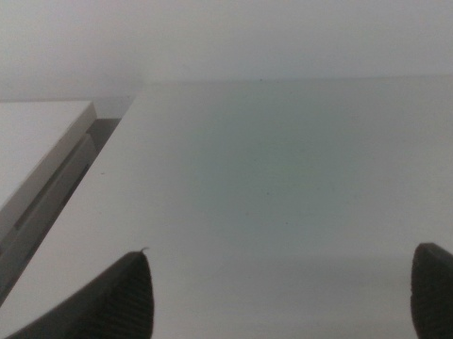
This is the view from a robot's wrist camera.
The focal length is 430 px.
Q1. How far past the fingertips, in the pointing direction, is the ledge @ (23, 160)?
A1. 34 cm

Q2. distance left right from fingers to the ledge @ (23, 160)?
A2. left 27 cm

